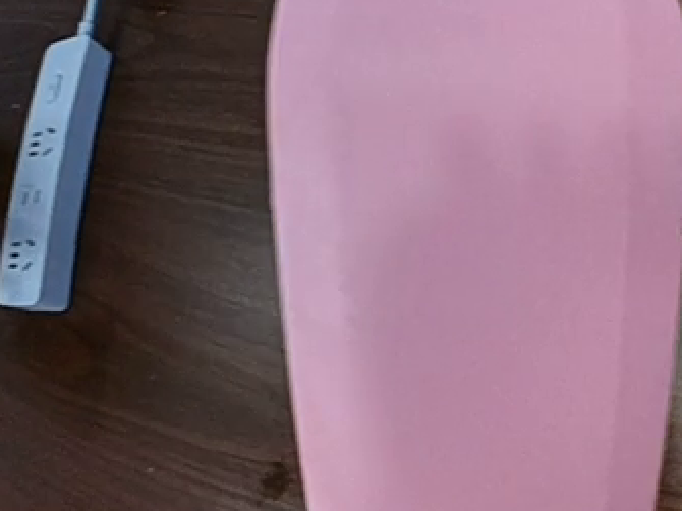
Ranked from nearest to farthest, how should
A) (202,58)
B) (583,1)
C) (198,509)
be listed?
(583,1) < (198,509) < (202,58)

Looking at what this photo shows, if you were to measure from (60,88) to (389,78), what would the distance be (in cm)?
40.9

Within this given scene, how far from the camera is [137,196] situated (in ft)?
1.27

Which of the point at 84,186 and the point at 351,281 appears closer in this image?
the point at 351,281

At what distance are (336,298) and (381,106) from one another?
0.052 ft

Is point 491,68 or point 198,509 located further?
point 198,509

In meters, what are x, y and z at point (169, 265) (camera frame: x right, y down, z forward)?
(-0.092, 0.007, 0.364)

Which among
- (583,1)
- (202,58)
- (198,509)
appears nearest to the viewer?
(583,1)

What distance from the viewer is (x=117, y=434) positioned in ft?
1.17

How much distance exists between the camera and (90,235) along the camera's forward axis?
1.308 feet

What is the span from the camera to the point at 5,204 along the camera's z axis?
0.45 m

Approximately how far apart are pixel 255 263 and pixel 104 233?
112 millimetres

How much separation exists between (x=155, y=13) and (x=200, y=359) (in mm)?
229

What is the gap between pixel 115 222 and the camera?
0.39 m

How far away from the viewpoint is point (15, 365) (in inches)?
16.02

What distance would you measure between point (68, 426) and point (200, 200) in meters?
0.15

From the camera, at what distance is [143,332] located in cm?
36.2

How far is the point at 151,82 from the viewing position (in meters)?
0.41

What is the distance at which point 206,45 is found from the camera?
39.3 centimetres

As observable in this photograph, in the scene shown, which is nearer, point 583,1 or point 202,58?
point 583,1

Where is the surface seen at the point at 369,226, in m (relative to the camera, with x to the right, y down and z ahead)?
(0.002, -0.002, 0.054)

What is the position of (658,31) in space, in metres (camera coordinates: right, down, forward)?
(0.024, -0.017, 0.047)
